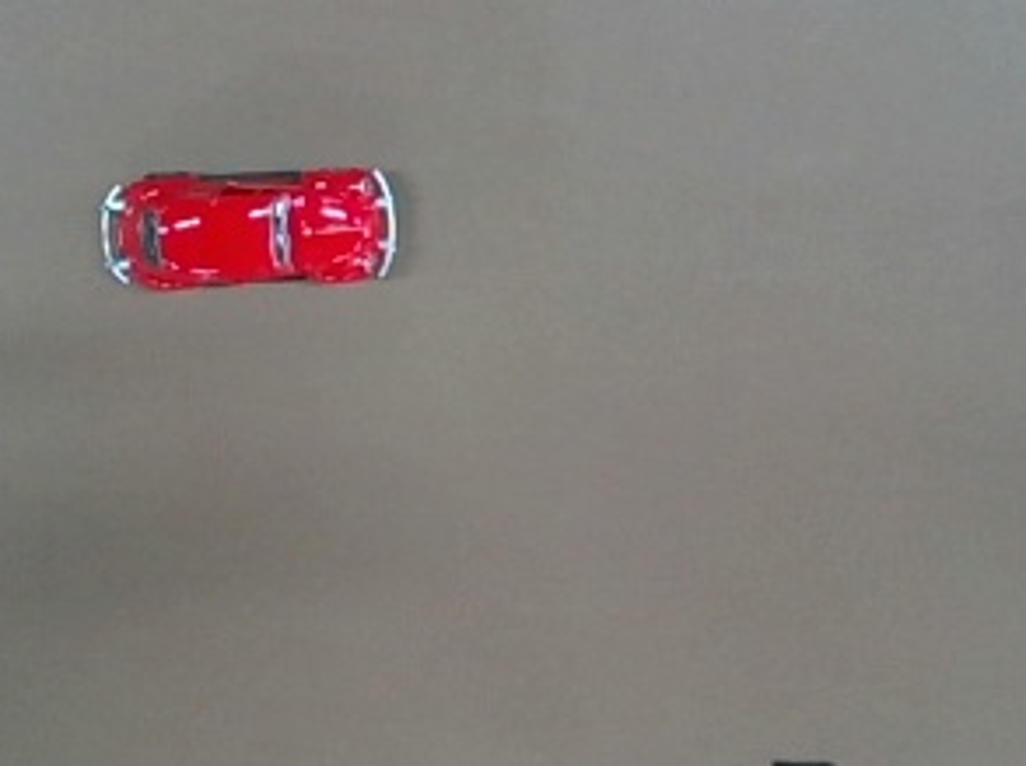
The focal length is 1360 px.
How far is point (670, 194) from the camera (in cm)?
55.3
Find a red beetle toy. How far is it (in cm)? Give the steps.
Pixel: (246, 225)
Edges: (102, 235), (396, 223)
Apparent size = √((396 - 102)² + (235 - 223)²) = 294 px
Physical size ≈ 11.8 cm
Distance = focal length · physical size / apparent size = 1360 · 11.8 / 294 = 54.6 cm
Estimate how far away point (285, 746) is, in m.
0.593
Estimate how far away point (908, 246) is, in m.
0.557
